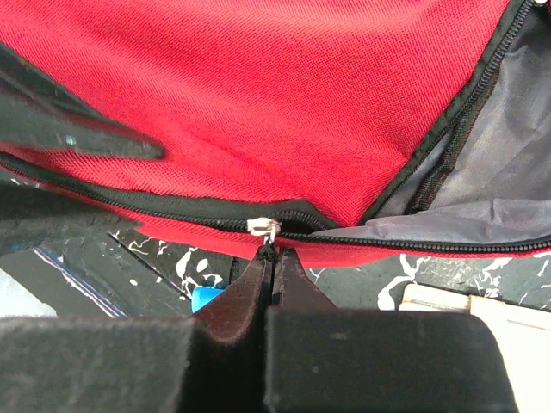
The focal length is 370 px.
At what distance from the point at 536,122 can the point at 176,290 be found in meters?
0.292

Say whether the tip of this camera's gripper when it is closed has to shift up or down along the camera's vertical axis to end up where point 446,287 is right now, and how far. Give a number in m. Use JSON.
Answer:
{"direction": "down", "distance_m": 0.037}

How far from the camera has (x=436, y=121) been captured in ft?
0.627

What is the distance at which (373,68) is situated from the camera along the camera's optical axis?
7.04 inches

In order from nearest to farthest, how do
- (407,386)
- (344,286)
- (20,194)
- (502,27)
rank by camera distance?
(407,386) → (20,194) → (502,27) → (344,286)

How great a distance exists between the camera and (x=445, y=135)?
0.660ft

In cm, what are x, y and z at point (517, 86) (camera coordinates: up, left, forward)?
(6.5, -13.1, 19.4)

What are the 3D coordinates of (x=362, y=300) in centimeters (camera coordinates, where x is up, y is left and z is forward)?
(-7.0, -6.4, 27.1)

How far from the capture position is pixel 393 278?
0.259 metres

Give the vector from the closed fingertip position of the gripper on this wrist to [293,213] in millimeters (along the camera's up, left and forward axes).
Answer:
(16, -7, 6)

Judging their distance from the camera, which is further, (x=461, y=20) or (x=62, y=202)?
(x=461, y=20)

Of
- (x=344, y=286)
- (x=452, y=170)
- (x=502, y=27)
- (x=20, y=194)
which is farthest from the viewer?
(x=344, y=286)

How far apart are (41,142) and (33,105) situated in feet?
0.037

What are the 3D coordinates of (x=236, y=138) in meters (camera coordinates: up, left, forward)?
(0.033, 0.018, 0.180)

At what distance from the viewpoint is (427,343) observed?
0.102 ft

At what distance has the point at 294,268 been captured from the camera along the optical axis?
11.2cm

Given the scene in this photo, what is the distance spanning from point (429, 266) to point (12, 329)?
252 millimetres

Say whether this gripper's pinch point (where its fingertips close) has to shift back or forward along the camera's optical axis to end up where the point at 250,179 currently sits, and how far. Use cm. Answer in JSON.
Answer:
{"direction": "forward", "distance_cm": 2.4}

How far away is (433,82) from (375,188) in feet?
0.200

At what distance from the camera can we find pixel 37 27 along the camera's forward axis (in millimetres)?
173

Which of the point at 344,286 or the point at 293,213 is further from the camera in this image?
the point at 344,286

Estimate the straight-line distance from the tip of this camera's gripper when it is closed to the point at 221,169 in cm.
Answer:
4.8

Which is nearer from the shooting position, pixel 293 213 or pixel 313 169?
pixel 293 213

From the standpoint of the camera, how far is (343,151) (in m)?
0.195

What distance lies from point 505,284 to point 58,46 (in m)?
0.284

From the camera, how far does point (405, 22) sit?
170 millimetres

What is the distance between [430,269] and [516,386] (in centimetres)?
8.9
